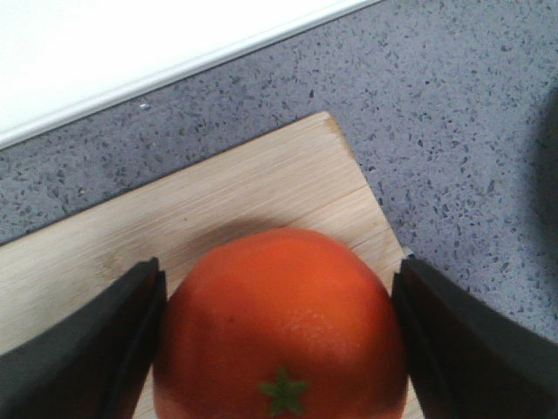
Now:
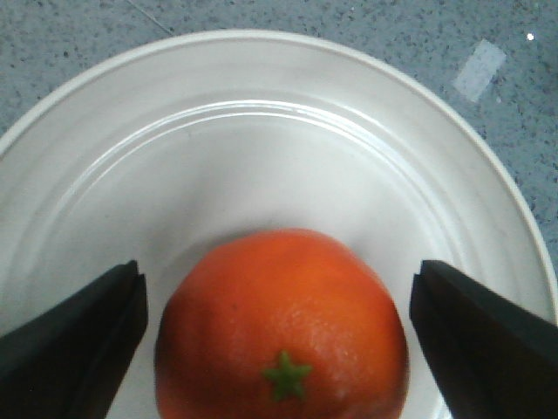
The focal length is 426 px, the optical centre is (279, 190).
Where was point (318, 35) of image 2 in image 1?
out of view
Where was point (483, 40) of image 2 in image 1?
out of view
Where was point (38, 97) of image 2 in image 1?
out of view
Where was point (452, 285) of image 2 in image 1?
on the gripper
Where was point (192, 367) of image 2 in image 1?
on the gripper
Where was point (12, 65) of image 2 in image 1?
out of view
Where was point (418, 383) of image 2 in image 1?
out of view
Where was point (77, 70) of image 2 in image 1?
out of view
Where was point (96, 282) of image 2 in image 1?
on the gripper
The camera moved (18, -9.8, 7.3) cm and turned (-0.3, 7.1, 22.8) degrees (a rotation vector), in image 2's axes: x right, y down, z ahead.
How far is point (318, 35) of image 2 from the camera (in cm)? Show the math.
Match in image 1: out of view, so can't triangulate
Estimated depth ~ 19.3 cm
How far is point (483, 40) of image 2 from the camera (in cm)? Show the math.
Match in image 1: out of view, so can't triangulate
Estimated depth ~ 21.0 cm
